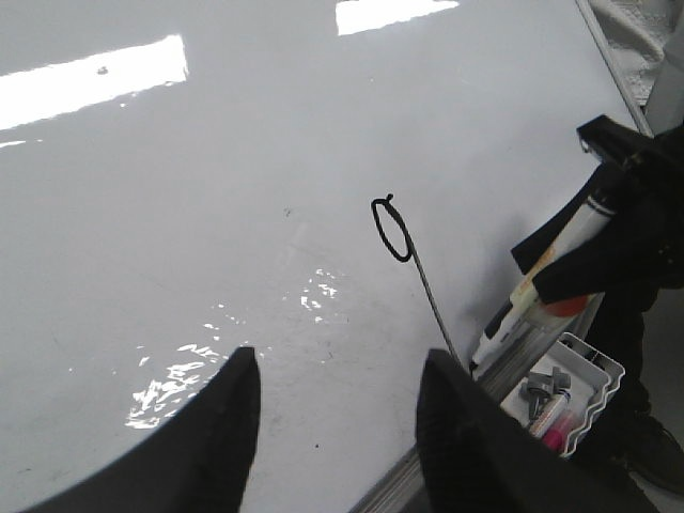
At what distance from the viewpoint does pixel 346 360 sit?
0.281m

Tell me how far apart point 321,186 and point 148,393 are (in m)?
0.138

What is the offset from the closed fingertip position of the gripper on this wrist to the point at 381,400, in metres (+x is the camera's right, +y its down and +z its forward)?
(0.021, 0.057, 0.172)

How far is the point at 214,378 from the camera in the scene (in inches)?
3.70

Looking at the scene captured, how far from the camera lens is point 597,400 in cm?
54.6

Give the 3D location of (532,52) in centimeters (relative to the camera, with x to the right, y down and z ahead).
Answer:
(16.3, -15.6, 45.6)

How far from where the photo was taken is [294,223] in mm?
281

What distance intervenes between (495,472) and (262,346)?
0.195m

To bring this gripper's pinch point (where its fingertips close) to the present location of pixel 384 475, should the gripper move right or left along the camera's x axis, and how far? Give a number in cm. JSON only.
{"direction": "right", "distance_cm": 2.2}

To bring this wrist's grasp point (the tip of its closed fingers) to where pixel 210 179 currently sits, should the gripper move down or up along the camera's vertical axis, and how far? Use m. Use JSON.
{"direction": "up", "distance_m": 0.061}

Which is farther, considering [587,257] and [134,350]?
[587,257]

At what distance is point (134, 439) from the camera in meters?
0.216

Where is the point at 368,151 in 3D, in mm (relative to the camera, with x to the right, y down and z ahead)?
(16, -51, 322)

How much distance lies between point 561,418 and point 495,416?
49.2cm

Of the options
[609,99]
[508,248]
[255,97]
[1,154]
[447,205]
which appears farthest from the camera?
[609,99]

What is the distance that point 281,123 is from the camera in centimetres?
29.0

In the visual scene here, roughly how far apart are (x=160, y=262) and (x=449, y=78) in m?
0.247

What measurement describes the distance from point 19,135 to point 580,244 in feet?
0.879

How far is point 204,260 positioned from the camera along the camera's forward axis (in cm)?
24.9

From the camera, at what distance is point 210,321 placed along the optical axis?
0.800 ft

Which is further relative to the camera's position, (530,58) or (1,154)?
(530,58)

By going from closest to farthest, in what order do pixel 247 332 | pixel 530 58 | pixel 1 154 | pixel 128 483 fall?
1. pixel 128 483
2. pixel 1 154
3. pixel 247 332
4. pixel 530 58

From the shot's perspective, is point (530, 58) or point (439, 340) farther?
point (530, 58)

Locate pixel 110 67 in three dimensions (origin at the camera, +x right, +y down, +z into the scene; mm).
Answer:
(-106, -76, 243)

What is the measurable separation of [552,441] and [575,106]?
0.307 metres

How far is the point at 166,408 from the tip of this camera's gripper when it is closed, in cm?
13.8

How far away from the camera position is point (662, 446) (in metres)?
1.231
